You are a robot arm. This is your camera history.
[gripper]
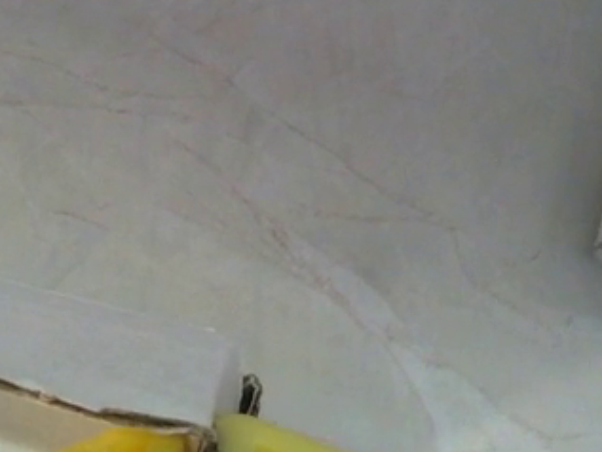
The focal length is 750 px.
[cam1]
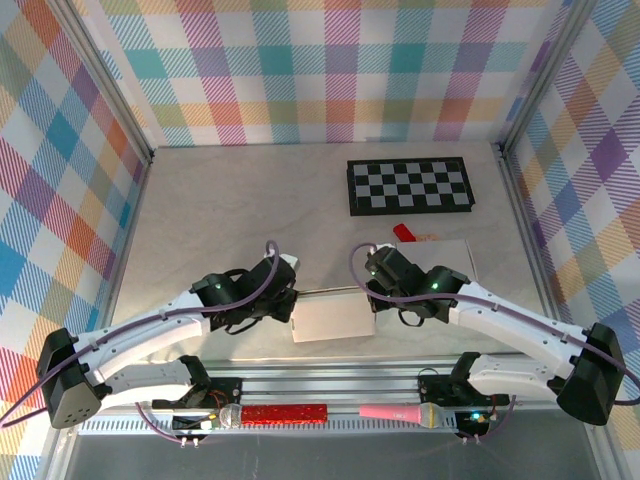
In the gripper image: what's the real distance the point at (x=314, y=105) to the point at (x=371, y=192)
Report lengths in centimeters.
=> 3
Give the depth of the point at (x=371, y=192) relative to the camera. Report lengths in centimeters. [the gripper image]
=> 22
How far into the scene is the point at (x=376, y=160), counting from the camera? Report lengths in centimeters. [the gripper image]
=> 22
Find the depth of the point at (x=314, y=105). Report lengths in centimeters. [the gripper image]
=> 22
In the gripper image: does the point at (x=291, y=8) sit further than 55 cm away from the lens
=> no
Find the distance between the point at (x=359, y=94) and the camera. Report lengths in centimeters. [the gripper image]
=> 22
